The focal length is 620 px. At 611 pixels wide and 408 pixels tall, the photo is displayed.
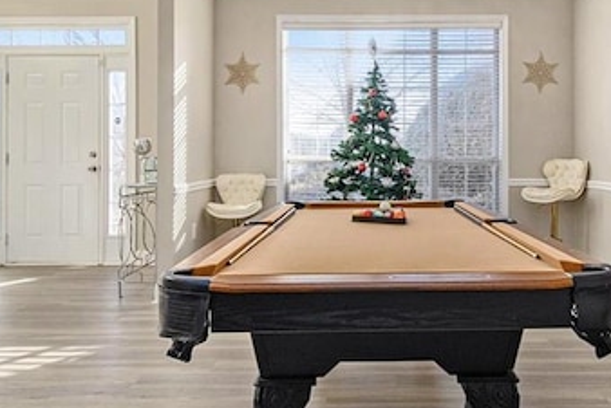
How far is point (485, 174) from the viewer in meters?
5.87

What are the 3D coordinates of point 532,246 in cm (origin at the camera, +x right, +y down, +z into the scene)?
(68, 13, 181)

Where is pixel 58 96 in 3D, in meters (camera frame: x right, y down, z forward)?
(-2.36, -1.05, 6.21)

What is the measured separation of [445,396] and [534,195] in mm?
2847

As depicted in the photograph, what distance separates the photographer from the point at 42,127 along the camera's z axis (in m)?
6.25

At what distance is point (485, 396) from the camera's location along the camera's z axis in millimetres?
1795

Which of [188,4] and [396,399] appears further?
[188,4]

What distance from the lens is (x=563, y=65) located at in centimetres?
559

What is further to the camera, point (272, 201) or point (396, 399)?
point (272, 201)

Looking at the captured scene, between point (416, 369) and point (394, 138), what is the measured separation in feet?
9.79

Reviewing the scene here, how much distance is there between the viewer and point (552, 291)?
4.69 feet

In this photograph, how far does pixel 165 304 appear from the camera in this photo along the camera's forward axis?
1.49 meters

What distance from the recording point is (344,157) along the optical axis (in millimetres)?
5406

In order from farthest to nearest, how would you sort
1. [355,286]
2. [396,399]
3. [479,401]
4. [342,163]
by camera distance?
1. [342,163]
2. [396,399]
3. [479,401]
4. [355,286]

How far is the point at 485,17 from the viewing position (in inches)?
223

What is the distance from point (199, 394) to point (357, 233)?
116 centimetres

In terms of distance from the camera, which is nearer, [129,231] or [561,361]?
[561,361]

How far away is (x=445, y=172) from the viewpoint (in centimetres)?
589

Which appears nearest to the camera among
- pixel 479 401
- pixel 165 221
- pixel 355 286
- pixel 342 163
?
pixel 355 286

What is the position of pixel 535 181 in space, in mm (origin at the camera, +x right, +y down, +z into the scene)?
(2165, -212, 5663)

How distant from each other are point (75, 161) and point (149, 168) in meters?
1.48

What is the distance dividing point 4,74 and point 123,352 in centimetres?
391

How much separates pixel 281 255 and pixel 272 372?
329 millimetres
